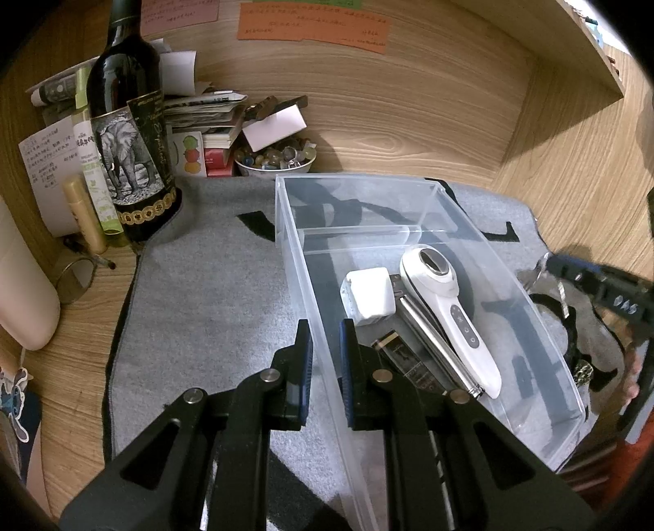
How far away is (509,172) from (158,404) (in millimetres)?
635

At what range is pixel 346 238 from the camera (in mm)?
253

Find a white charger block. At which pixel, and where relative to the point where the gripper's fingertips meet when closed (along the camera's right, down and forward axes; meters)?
[370,296], offset (0.030, -0.013, 0.040)

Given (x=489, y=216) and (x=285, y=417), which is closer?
(x=285, y=417)

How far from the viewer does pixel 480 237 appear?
0.18 metres

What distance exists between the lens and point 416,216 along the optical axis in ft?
0.82

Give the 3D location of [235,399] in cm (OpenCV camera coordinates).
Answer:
(-2.8, 4.1, 6.5)

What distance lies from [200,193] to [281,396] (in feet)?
0.80

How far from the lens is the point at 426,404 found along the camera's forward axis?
0.07 metres

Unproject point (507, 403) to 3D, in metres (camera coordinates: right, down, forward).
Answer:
(0.156, 0.119, 0.149)

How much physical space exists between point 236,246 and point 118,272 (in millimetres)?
140

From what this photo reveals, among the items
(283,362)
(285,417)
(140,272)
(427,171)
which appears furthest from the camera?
(427,171)

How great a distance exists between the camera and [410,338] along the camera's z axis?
188mm

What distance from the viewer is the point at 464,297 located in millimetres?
203

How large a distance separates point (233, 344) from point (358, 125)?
345 mm

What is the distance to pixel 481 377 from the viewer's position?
0.15 m

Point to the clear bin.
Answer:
(409, 184)

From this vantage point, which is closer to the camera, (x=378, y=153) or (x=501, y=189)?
(x=378, y=153)

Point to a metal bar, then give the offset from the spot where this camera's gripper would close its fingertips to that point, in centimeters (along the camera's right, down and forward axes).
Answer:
[433,347], offset (8.2, 2.9, 4.2)

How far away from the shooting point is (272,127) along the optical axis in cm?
25.8
